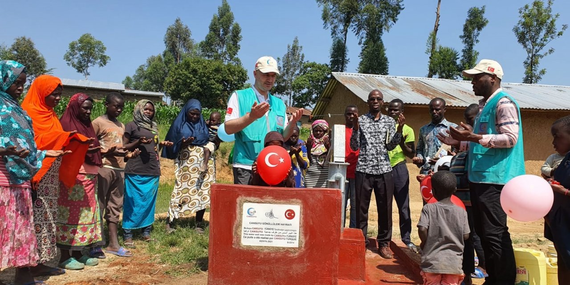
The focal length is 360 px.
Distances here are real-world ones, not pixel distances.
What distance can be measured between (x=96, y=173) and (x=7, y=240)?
1.18 m

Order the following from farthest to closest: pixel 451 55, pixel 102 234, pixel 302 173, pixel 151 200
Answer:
pixel 451 55 > pixel 302 173 > pixel 151 200 > pixel 102 234

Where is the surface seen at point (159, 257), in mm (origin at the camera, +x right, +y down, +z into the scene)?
(-1517, 1383, 4367)

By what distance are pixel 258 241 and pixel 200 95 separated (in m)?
28.7

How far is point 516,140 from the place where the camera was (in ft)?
9.86

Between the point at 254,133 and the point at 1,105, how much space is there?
7.01 ft

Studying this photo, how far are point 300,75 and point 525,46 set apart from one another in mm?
18435

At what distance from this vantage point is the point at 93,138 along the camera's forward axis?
3801 millimetres

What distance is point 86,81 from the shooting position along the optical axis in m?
32.9

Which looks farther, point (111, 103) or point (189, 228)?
point (189, 228)

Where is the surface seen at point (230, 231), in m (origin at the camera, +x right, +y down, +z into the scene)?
(-0.40, 0.66, 2.67)

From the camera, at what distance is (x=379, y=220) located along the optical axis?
4.55 meters

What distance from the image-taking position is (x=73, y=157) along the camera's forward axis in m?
3.72

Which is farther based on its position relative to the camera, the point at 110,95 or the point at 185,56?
the point at 185,56

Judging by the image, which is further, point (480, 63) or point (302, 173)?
point (302, 173)

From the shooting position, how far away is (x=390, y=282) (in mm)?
3541

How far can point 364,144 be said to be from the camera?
4.50 m

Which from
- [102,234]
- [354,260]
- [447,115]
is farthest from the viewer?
[447,115]

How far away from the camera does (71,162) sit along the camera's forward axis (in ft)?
12.2

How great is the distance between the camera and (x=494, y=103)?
3.17 metres

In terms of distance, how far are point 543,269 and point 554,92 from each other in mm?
15029

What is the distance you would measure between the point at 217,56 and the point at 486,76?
127 feet

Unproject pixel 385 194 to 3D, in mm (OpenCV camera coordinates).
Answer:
(1236, 641, 4438)
